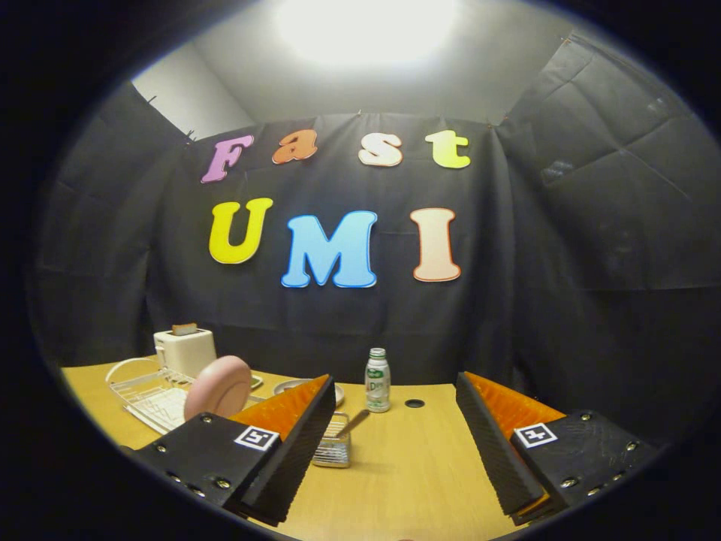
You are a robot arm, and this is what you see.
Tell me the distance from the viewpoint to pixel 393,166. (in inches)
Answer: Somewhere near 10.0 in.
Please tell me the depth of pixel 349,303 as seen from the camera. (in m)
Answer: Its depth is about 0.231 m.
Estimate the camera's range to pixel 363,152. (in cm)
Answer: I'd say 25.8 cm.
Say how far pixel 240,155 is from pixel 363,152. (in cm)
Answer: 17.0 cm
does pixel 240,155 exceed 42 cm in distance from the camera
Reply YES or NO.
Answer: NO
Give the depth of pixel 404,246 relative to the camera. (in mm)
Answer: About 236 mm from the camera.
